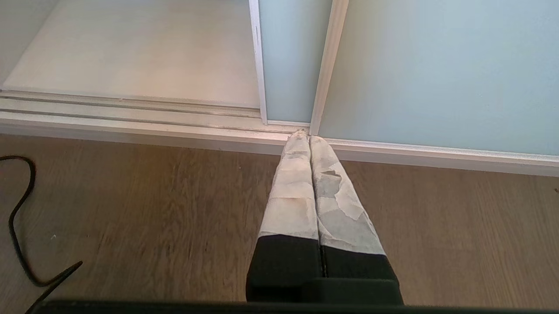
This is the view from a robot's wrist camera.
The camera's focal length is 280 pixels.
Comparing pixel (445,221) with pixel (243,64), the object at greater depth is pixel (243,64).
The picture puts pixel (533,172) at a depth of 762 mm.
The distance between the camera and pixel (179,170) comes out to 757 mm.
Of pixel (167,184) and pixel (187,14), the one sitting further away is pixel (187,14).
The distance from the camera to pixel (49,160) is 761 mm.
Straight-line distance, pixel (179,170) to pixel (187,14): 525 mm.
